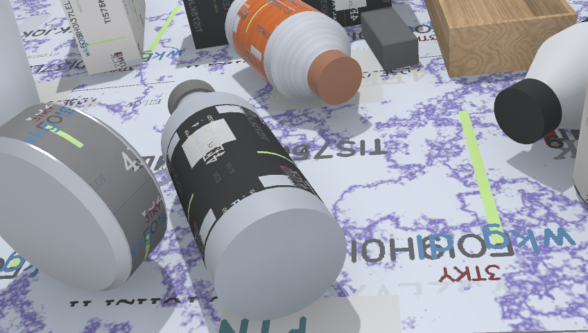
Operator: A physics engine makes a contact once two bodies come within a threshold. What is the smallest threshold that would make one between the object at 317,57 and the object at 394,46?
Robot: approximately 27 millimeters
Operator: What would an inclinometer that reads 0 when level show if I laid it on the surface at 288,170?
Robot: approximately 40°
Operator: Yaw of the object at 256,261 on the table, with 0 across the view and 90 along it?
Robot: approximately 68°
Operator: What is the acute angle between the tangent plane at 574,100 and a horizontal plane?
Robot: approximately 72°
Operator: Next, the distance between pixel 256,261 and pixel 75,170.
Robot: approximately 78 millimeters
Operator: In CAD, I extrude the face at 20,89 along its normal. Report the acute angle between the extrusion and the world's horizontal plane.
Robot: approximately 7°
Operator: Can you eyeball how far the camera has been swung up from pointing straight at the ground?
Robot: approximately 55°
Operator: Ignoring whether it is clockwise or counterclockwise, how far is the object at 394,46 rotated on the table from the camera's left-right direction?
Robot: approximately 81°
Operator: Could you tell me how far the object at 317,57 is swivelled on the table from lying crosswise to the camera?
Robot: approximately 64°
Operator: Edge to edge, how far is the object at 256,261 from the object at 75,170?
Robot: approximately 8 millimeters
